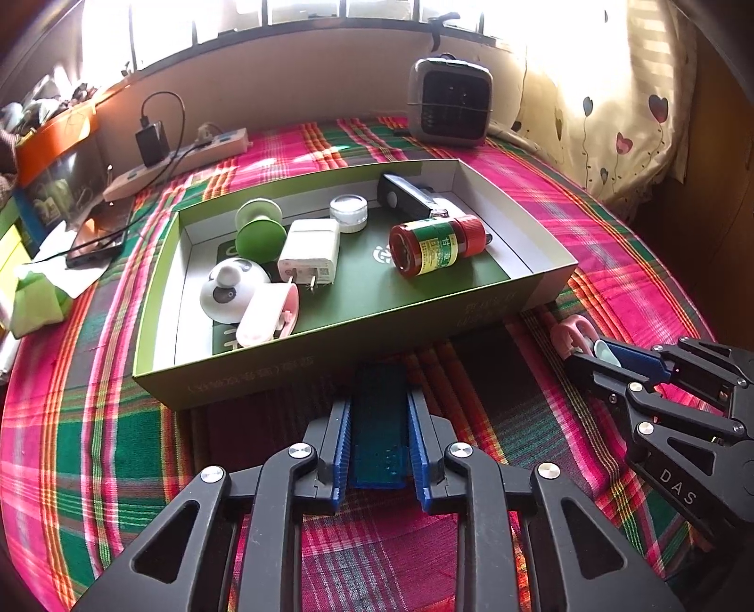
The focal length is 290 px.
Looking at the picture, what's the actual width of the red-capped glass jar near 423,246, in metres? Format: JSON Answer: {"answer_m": 0.029}
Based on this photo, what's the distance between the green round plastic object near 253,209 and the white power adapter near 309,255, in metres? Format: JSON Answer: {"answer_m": 0.061}
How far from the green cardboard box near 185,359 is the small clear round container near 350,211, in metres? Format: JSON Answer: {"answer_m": 0.141}
